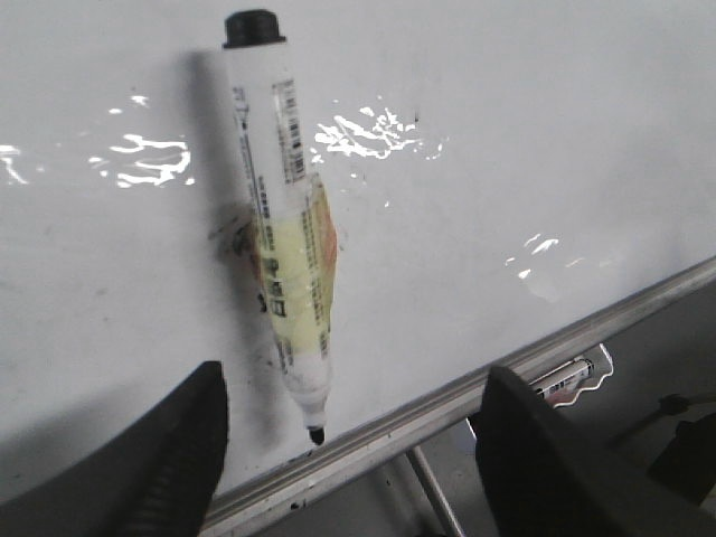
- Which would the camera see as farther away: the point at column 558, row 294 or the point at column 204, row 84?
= point at column 558, row 294
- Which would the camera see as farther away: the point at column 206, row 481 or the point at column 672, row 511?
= point at column 206, row 481
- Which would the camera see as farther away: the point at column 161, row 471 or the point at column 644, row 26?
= point at column 644, row 26
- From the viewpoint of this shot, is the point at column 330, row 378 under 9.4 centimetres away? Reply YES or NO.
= NO.
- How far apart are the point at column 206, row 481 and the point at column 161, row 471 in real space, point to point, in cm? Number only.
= 2.3
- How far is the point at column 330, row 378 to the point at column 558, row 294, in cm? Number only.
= 16.3
